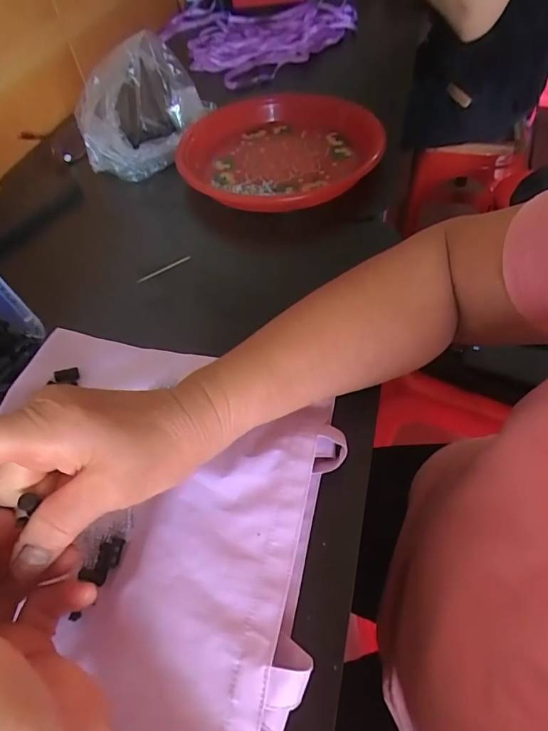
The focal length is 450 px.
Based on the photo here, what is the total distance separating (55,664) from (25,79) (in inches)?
26.98

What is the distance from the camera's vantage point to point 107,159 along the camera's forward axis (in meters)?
0.503

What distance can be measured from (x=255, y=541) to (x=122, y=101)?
507mm

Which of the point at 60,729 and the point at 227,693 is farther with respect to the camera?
the point at 227,693

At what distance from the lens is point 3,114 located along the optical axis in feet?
1.933

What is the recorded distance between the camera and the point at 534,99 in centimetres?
113.1

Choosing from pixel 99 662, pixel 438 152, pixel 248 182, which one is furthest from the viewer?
pixel 438 152

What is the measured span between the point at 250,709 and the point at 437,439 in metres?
0.556

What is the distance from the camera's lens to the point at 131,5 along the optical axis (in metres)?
0.786

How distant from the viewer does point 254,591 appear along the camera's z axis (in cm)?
24.5

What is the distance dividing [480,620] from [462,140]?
1138mm

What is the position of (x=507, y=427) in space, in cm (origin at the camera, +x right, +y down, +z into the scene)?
(14.9, 4.0, 28.5)

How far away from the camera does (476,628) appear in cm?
24.4

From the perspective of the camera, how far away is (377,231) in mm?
470

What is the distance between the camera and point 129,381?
14.17 inches

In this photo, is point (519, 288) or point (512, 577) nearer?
point (512, 577)

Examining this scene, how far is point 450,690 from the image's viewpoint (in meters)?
0.256

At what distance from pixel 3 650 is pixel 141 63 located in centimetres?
57.0

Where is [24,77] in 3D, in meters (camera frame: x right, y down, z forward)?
(-0.329, -0.380, 0.589)

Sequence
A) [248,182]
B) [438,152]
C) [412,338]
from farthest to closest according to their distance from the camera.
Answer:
[438,152] → [248,182] → [412,338]

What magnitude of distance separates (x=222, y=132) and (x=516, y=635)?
60.0cm

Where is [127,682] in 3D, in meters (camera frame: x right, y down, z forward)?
(-0.077, 0.166, 0.233)

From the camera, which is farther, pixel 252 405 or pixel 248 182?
pixel 248 182
